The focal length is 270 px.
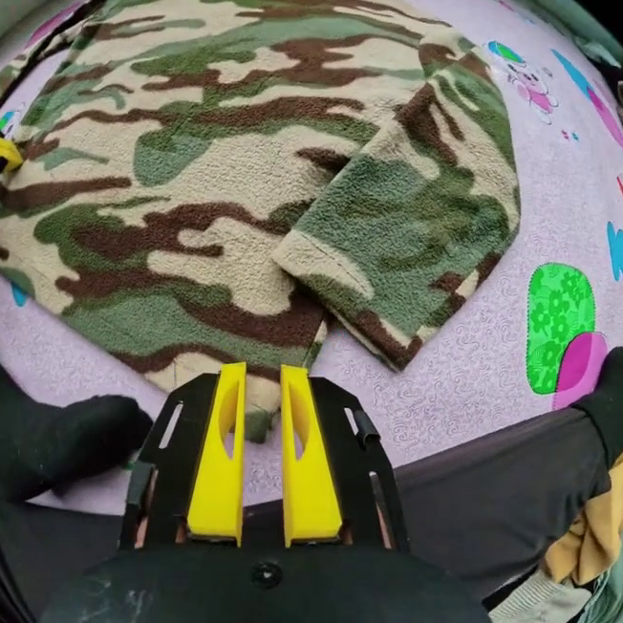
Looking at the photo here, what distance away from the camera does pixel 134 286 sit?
22.0cm

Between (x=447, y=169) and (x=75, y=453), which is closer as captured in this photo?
(x=75, y=453)

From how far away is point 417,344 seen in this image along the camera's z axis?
239mm

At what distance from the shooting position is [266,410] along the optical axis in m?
0.225

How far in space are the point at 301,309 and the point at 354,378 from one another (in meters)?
0.079

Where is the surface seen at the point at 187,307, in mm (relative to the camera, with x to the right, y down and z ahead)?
(-110, -7, 225)

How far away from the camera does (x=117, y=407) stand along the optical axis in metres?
0.164

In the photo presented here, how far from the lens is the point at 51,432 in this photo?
13.0cm

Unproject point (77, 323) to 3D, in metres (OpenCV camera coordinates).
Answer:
(-0.242, 0.001, 0.211)

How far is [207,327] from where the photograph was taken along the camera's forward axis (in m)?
0.226

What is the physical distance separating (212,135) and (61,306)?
23.8cm

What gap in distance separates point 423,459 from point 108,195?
43.1cm

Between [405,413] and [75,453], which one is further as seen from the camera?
[405,413]

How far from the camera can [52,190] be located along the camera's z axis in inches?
8.17

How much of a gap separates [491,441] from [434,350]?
0.446 ft

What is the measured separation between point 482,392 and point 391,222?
0.194 metres

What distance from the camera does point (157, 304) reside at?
0.222 m

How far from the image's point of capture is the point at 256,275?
226mm

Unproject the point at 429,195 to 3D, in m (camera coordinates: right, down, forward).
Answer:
(0.112, -0.111, 0.235)

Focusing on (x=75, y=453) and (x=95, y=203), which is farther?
(x=95, y=203)

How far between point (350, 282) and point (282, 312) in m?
0.063
